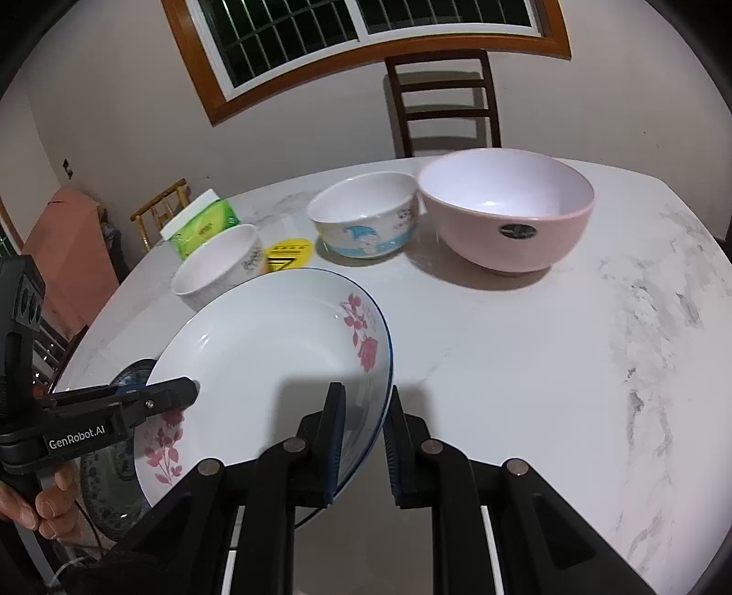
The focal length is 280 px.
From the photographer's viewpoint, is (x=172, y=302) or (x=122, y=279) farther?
(x=122, y=279)

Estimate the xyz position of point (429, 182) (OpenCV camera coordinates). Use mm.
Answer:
(58, -114, 217)

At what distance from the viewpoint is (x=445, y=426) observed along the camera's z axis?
156mm

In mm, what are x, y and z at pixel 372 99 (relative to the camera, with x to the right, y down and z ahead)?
(43, -810, 824)

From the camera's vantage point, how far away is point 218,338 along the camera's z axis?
0.604 ft

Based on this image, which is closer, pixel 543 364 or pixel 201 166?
pixel 543 364

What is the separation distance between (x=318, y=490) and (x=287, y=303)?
13.3cm

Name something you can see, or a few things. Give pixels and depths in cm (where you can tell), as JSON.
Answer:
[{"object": "wooden chair", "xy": [445, 114], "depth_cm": 72.4}, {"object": "cartoon bowl", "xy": [366, 220], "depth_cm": 22.5}, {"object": "green tissue pack", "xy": [201, 227], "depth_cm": 43.5}, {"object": "pink bowl", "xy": [508, 211]}, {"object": "white ribbed bowl", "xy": [220, 270]}, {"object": "yellow sticker", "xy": [289, 253], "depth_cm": 34.4}]

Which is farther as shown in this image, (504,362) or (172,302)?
(172,302)

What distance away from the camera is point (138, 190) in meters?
1.31

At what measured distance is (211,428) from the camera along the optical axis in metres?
0.15

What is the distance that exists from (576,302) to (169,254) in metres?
0.73

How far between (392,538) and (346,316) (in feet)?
0.42

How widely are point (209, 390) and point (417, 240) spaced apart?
0.24 meters

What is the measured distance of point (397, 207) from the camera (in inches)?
8.78

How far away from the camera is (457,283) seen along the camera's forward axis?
0.23 m

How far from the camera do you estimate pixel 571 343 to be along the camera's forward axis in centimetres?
16.2

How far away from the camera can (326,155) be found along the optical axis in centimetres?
103.7
